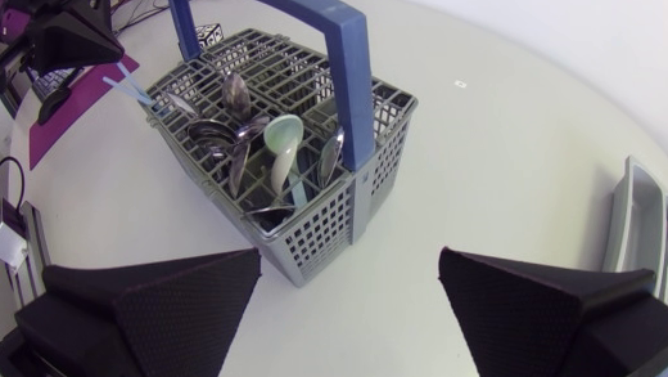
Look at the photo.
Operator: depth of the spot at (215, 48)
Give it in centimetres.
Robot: 26.4cm
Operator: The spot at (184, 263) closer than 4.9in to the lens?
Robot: yes
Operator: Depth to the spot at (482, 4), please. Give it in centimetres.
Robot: 49.5cm
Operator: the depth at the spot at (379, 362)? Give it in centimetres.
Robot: 21.0cm
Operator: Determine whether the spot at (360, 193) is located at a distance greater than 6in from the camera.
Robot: yes
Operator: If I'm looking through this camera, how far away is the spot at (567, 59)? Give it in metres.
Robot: 0.440m
